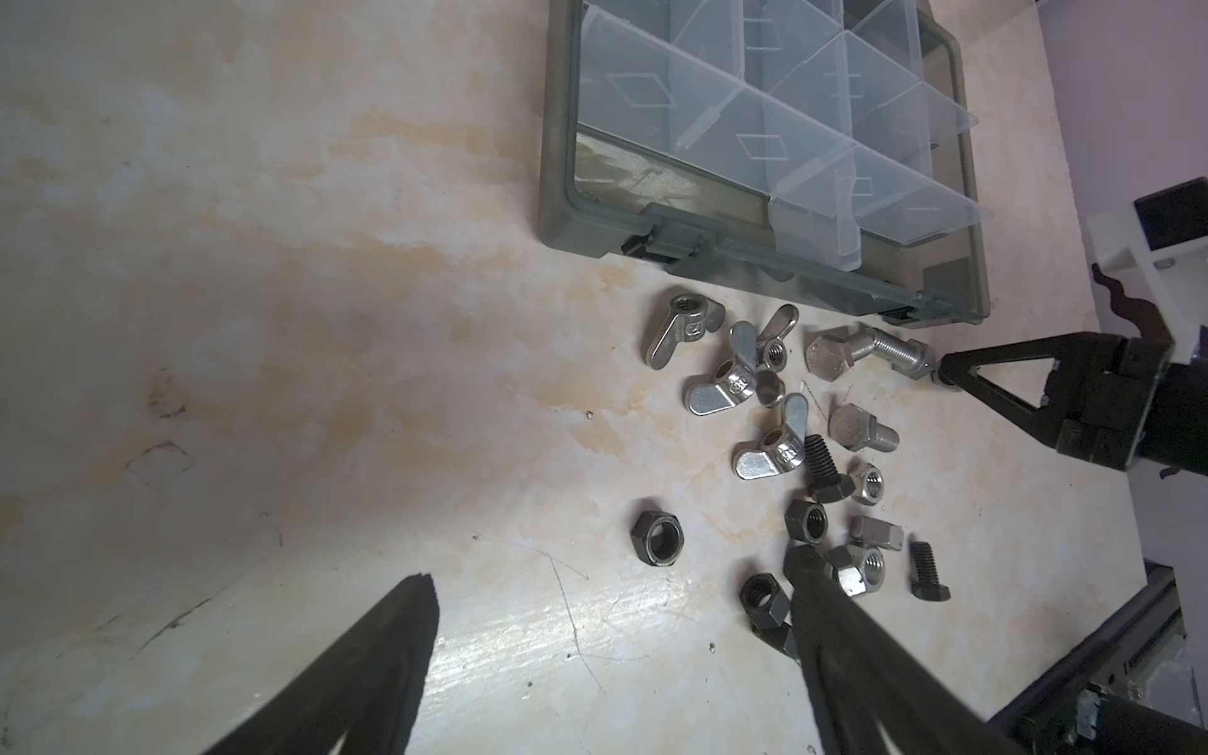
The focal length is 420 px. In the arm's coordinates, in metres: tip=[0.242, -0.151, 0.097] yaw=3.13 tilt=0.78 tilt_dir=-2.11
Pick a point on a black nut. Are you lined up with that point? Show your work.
Black nut: at (656, 533)
Going straight down, the gripper lands at: (514, 536)
Gap right in the picture ≈ 0.066 m
Gap up in the picture ≈ -0.004 m
Picture right, in the arm's axes = (cos(yaw), sin(yaw)) = (cos(3.13), sin(3.13)) = (-1.000, 0.012)
Picture up, in the arm's axes = (-sin(yaw), cos(yaw)) = (-0.012, -1.000)
Move = gap right × picture right + gap up × picture up = 0.066 × (-1.000, 0.012) + (-0.004) × (-0.012, -1.000) = (-0.066, 0.005) m
Target = tip + move = (0.242, -0.151) + (-0.066, 0.005) = (0.176, -0.146) m
Length of the move = √((-0.066)² + 0.005²) = 0.066 m
Lined up (within 0.02 m)? 0.066 ≥ 0.02, so no
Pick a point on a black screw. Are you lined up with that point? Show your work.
Black screw: at (928, 591)
Going straight down, the gripper lands at: (514, 536)
Gap right in the picture ≈ 0.271 m
Gap up in the picture ≈ -0.054 m
Picture right, in the arm's axes = (cos(yaw), sin(yaw)) = (cos(3.13), sin(3.13)) = (-1.000, 0.012)
Picture up, in the arm's axes = (-sin(yaw), cos(yaw)) = (-0.012, -1.000)
Move = gap right × picture right + gap up × picture up = 0.271 × (-1.000, 0.012) + (-0.054) × (-0.012, -1.000) = (-0.270, 0.057) m
Target = tip + move = (0.242, -0.151) + (-0.270, 0.057) = (-0.028, -0.094) m
Length of the move = √((-0.270)² + 0.057²) = 0.276 m
Lined up (within 0.02 m)? 0.276 ≥ 0.02, so no
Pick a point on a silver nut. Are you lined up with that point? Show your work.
Silver nut: at (870, 530)
Going straight down, the gripper lands at: (514, 536)
Gap right in the picture ≈ 0.207 m
Gap up in the picture ≈ -0.014 m
Picture right, in the arm's axes = (cos(yaw), sin(yaw)) = (cos(3.13), sin(3.13)) = (-1.000, 0.012)
Picture up, in the arm's axes = (-sin(yaw), cos(yaw)) = (-0.012, -1.000)
Move = gap right × picture right + gap up × picture up = 0.207 × (-1.000, 0.012) + (-0.014) × (-0.012, -1.000) = (-0.207, 0.016) m
Target = tip + move = (0.242, -0.151) + (-0.207, 0.016) = (0.035, -0.135) m
Length of the move = √((-0.207)² + 0.016²) = 0.208 m
Lined up (within 0.02 m)? 0.208 ≥ 0.02, so no
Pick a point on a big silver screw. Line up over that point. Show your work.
Big silver screw: at (832, 355)
Going straight down, the gripper lands at: (514, 536)
Gap right in the picture ≈ 0.179 m
Gap up in the picture ≈ 0.081 m
Picture right, in the arm's axes = (cos(yaw), sin(yaw)) = (cos(3.13), sin(3.13)) = (-1.000, 0.012)
Picture up, in the arm's axes = (-sin(yaw), cos(yaw)) = (-0.012, -1.000)
Move = gap right × picture right + gap up × picture up = 0.179 × (-1.000, 0.012) + 0.081 × (-0.012, -1.000) = (-0.180, -0.079) m
Target = tip + move = (0.242, -0.151) + (-0.180, -0.079) = (0.062, -0.230) m
Length of the move = √((-0.180)² + (-0.079)²) = 0.197 m
Lined up to begin with (within 0.02 m)? 0.197 ≥ 0.02, so no
